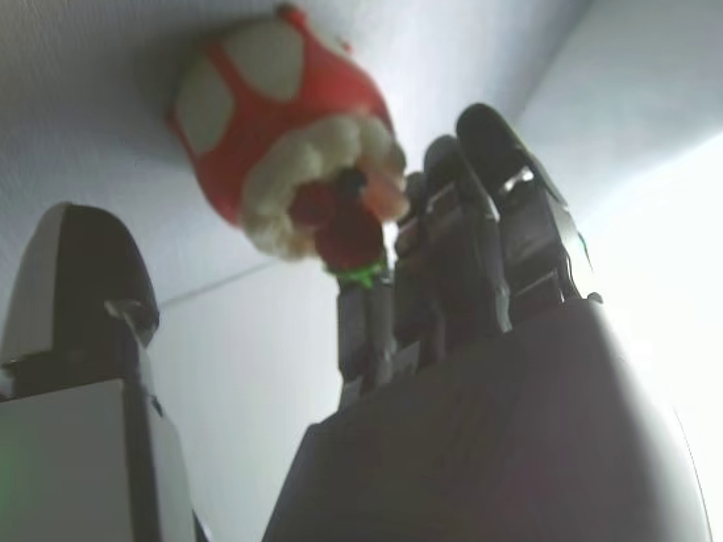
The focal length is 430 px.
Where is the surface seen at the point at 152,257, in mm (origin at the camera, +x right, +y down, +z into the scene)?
(-87, -6, 187)

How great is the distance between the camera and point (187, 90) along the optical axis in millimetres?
129

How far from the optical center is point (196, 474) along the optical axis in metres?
0.181

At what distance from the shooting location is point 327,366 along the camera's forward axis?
222 mm

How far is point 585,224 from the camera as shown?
0.852 feet

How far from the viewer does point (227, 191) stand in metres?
0.127

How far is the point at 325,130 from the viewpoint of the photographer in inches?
4.76

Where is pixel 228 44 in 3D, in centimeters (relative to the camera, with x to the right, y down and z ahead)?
(-3.7, -6.3, 12.6)

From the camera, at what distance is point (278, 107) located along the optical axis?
0.120 metres

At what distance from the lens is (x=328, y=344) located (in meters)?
0.229

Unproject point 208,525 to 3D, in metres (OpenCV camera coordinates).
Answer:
(-0.061, 0.102, 0.171)

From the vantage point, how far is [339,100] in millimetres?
124
